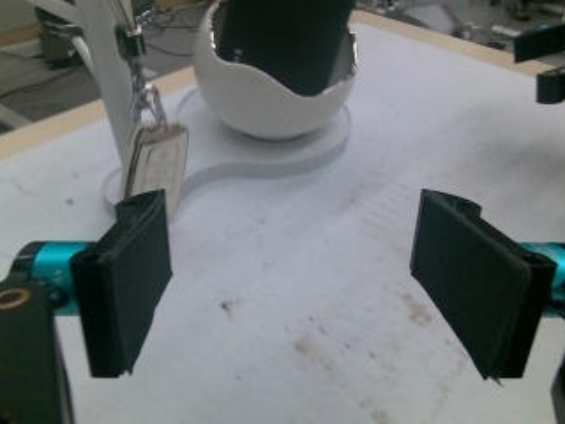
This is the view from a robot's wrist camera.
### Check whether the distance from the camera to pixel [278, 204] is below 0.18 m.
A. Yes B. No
B.

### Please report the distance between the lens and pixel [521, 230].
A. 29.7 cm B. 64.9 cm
A.

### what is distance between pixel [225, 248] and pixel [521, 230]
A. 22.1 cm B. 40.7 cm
A.

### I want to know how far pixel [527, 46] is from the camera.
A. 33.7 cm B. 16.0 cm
A.

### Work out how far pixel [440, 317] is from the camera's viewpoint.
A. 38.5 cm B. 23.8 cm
B.

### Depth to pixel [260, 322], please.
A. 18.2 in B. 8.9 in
B.

